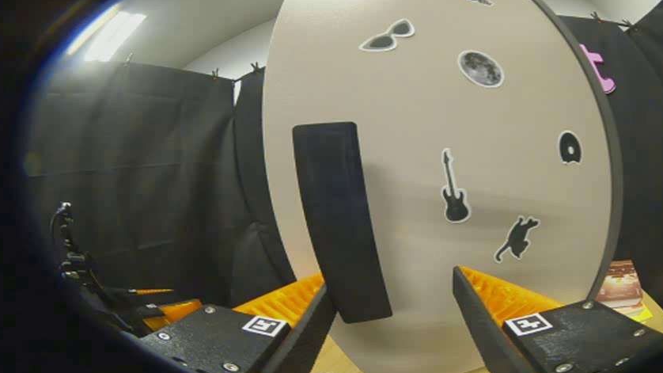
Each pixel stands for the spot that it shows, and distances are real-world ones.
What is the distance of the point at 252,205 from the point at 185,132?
21.49 inches

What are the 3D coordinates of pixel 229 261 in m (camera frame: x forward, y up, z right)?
(1.068, -0.392, -0.500)

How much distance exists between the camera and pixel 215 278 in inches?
42.68

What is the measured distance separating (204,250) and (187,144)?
0.566m

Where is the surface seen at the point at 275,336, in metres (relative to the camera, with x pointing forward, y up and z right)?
(0.075, -0.061, -0.025)

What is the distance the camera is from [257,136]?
107.6cm

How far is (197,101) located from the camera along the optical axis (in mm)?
1076

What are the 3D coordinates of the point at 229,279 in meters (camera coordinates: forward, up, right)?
(1.073, -0.496, -0.522)

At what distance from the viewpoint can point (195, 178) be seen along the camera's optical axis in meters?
1.071

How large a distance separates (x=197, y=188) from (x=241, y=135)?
1.148 feet

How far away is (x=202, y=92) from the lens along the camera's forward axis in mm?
1075

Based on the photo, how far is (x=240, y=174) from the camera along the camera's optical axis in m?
1.082

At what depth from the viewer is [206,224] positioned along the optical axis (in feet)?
3.511

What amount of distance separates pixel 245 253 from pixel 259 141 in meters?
0.535

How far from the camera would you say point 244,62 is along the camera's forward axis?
5.296ft

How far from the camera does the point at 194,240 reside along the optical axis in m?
1.082
